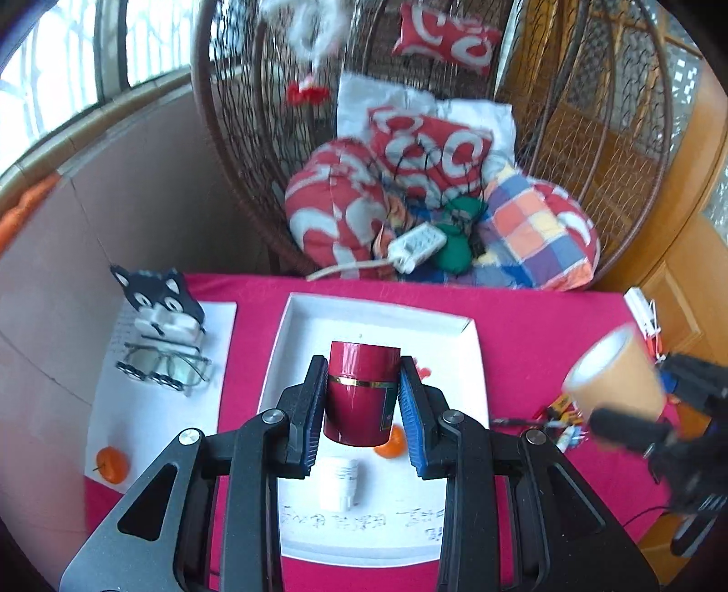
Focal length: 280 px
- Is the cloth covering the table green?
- No, it's pink.
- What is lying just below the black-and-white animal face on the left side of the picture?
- A pair of glasses
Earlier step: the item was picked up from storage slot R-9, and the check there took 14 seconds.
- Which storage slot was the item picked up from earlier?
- R-9
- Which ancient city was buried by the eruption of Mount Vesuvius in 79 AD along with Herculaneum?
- The city of Pompeii was buried along with Herculaneum.
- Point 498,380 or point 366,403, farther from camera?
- point 498,380
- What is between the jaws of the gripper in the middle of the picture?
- A shiny dark red canister
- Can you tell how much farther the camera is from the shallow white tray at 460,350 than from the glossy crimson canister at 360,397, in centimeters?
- 27.8 centimeters
